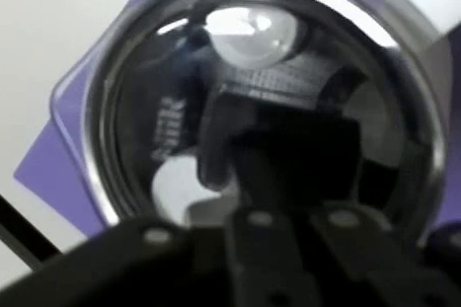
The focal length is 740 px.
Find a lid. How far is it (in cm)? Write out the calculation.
Location: (260, 98)
Edge pixels: (87, 91), (434, 105)
Size in the image = sqrt((434 - 87)^2 + (105 - 91)^2) = 347 px
Actual size ≈ 8.2 cm
Depth = focal length * actual size / size in the image = 740 * 8.2 / 347 = 17.5 cm
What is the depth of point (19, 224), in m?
0.35
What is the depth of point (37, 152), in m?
0.32
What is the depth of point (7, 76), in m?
0.31
